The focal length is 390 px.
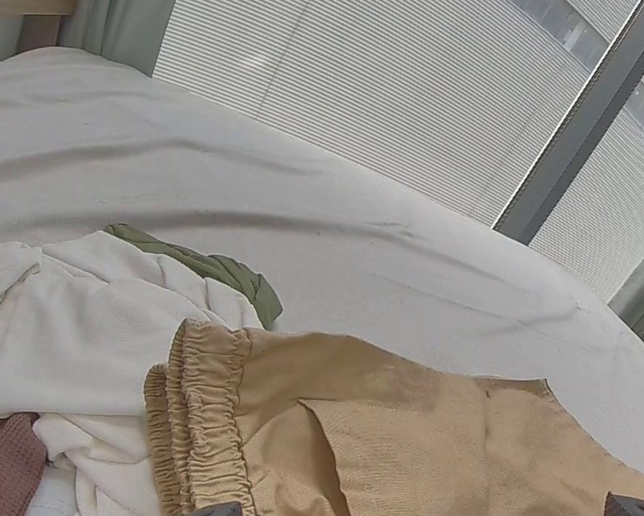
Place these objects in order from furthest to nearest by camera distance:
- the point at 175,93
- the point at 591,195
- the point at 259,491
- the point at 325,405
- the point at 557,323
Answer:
the point at 591,195 > the point at 175,93 > the point at 557,323 > the point at 325,405 > the point at 259,491

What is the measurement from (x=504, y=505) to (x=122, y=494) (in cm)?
26.1

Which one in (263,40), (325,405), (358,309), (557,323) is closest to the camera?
(325,405)

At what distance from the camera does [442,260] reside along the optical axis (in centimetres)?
70.1

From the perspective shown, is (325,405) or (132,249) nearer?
(325,405)

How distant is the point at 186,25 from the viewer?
3.371 ft

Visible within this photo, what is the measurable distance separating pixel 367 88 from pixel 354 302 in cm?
90.8

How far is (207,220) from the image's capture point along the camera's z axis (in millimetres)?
463

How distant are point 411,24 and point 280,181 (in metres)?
0.756

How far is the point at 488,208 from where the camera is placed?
137.7 cm

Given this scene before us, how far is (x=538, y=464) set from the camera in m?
0.299

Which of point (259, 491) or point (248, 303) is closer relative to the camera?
point (259, 491)

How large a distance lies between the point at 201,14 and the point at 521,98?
1042 mm

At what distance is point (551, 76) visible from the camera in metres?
1.155

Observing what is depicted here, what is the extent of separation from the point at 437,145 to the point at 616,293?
1.136 m

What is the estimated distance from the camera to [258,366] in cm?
18.6

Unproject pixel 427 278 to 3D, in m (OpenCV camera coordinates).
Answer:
(0.166, 0.031, 0.597)

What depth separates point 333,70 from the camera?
1.116 meters

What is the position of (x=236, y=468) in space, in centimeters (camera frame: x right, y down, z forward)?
(-3.9, 8.6, 14.9)

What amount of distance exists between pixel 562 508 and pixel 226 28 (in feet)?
4.186

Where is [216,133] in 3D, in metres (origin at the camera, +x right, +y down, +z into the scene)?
(-0.217, -0.250, 0.780)

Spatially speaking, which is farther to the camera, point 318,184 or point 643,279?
point 643,279

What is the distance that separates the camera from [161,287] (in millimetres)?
274
